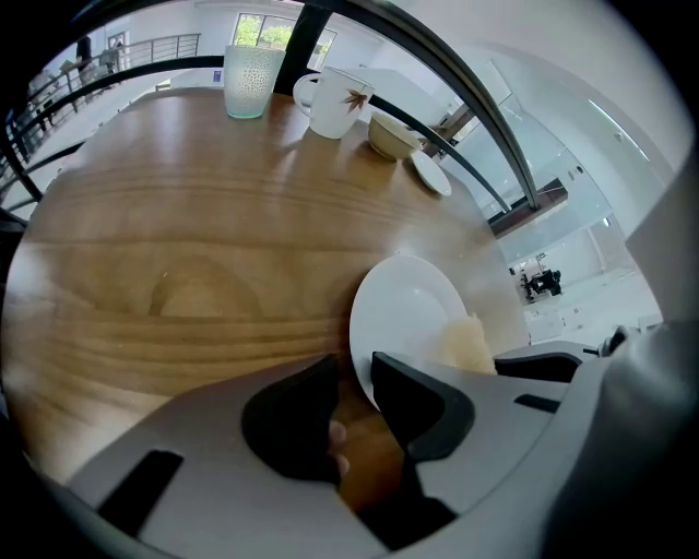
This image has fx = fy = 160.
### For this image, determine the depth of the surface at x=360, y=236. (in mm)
~157mm

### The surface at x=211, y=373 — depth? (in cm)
~6.9cm

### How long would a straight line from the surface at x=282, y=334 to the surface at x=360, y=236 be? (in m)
~0.110m

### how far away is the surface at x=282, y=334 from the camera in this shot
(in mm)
~97mm

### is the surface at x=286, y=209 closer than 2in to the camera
Nope

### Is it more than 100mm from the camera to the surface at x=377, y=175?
Yep

